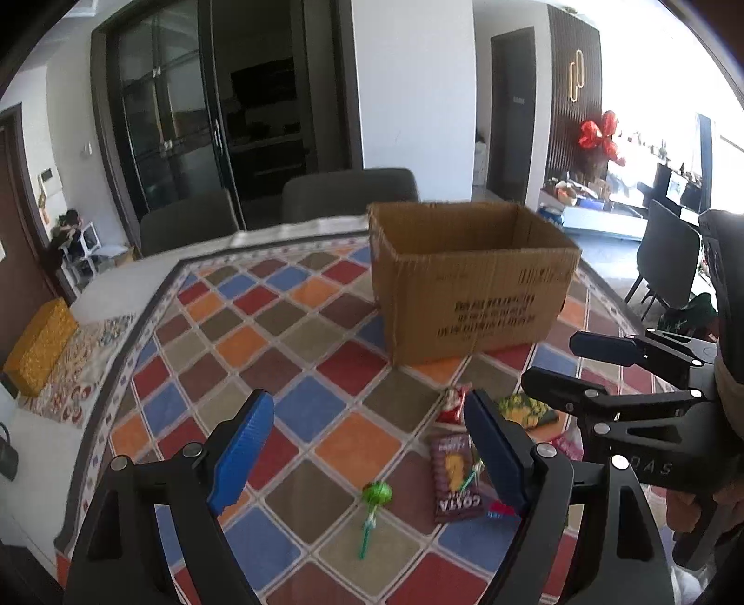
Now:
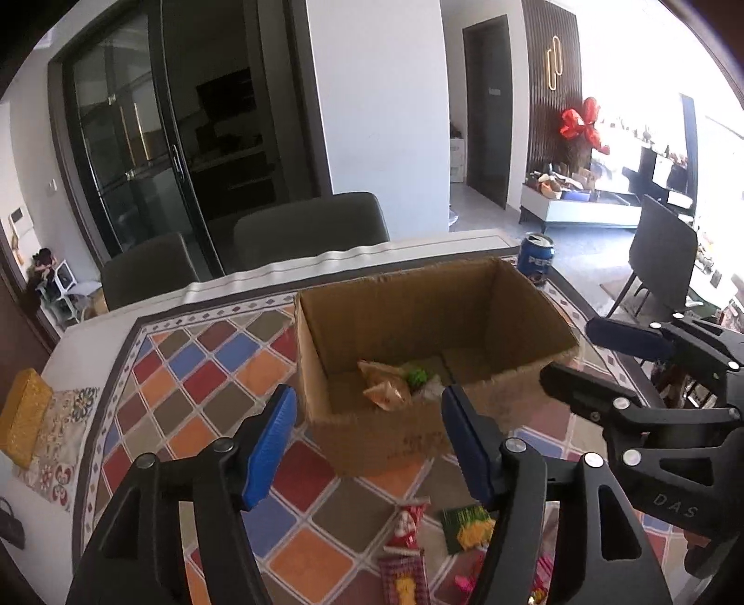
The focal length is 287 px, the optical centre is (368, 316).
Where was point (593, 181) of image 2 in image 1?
[608, 192]
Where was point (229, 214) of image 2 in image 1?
[253, 200]
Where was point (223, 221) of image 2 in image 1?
[249, 204]
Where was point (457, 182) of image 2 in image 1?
[478, 185]
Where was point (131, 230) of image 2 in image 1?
[160, 200]
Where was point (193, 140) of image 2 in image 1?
[223, 125]
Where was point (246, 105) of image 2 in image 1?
[279, 96]
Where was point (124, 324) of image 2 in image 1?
[165, 265]
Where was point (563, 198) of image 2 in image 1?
[578, 205]
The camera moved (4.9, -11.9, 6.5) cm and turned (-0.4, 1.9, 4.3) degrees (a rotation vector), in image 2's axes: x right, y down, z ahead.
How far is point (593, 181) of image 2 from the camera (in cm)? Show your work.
Match in image 1: (608, 192)
Lens distortion: too large to triangulate
Estimated depth ≈ 176.6 cm
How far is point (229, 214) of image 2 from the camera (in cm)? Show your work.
Match in image 1: (253, 200)
Lens distortion: too large to triangulate
Estimated depth ≈ 290.5 cm
